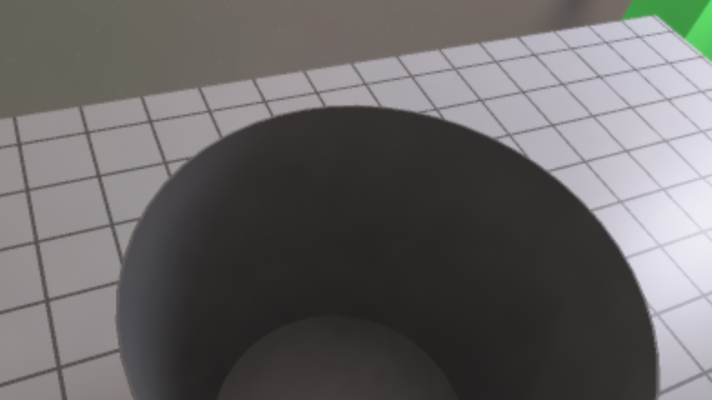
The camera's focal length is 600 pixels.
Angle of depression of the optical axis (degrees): 47°
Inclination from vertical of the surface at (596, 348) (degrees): 5°
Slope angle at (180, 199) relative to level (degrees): 88°
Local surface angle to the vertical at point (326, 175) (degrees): 6°
